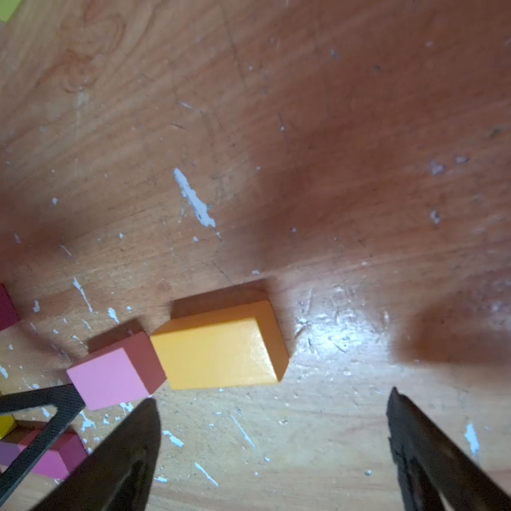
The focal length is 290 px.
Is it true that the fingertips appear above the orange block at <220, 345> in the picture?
no
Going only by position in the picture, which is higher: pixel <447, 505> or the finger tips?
the finger tips
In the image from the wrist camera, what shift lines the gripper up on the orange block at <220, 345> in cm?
left: 2.4 centimeters / up: 0.0 centimeters
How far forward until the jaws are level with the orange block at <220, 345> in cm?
2.9 centimeters
